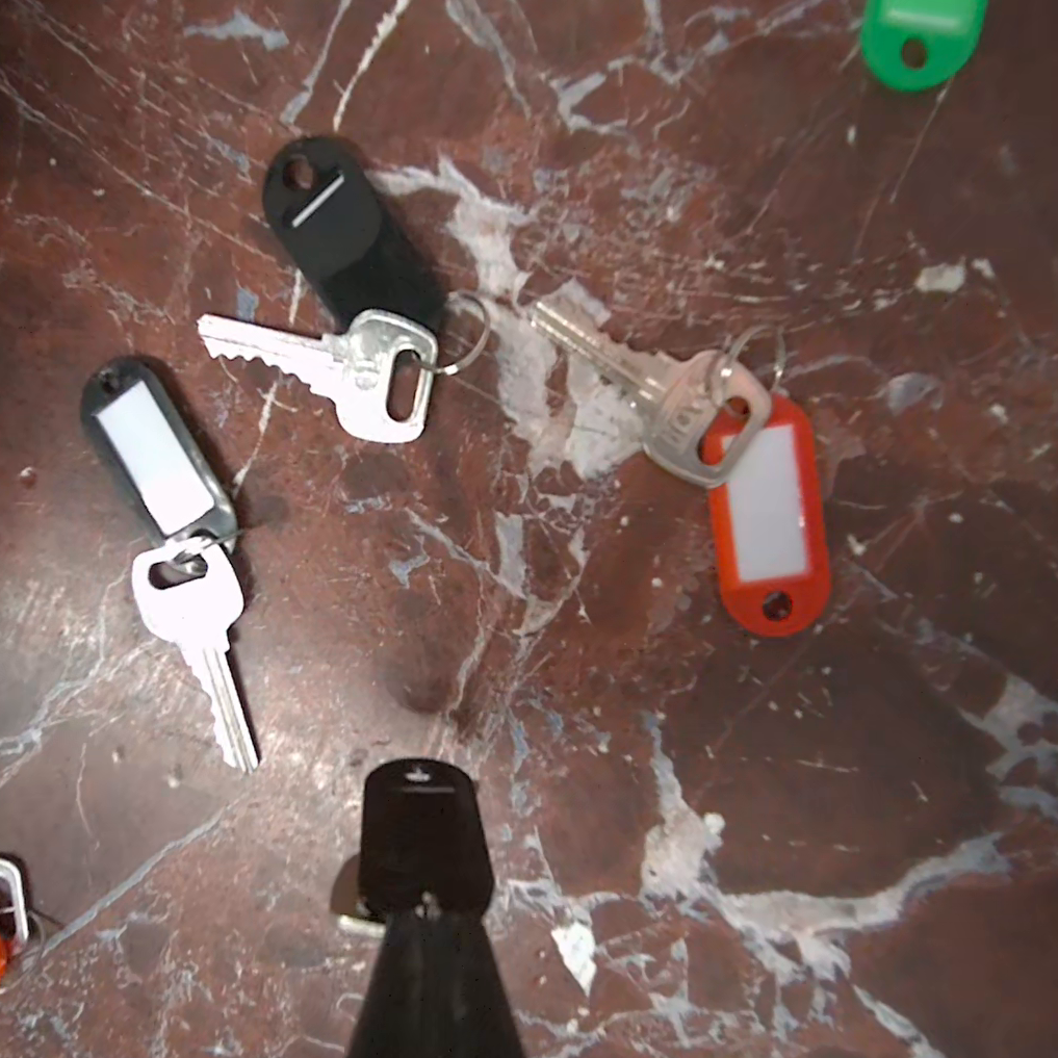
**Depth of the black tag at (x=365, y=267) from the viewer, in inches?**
Roughly 5.9 inches

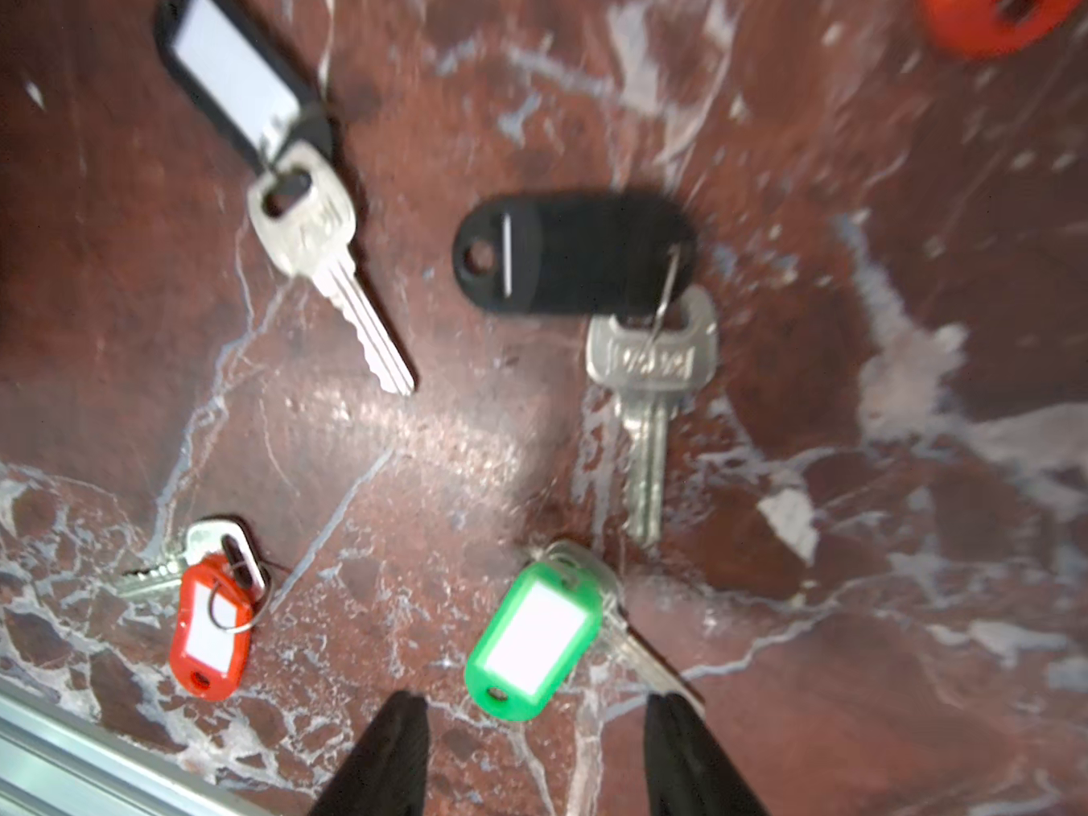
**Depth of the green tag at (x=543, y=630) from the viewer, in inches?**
Roughly 4.6 inches

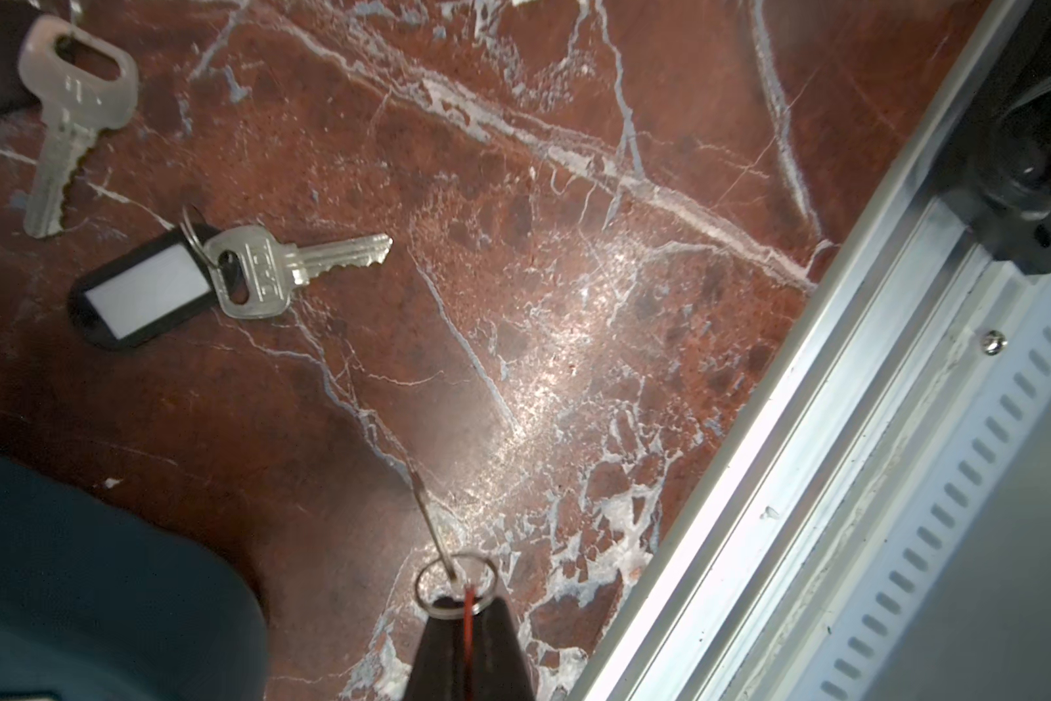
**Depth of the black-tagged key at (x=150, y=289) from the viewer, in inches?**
Roughly 5.0 inches

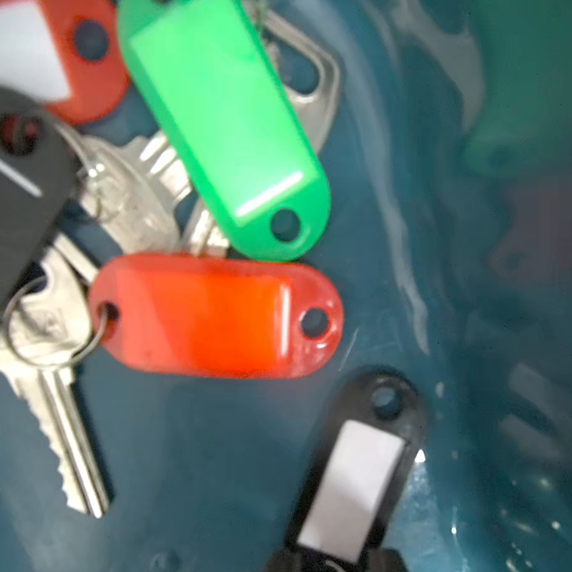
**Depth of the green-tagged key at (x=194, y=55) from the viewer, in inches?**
Roughly 2.8 inches

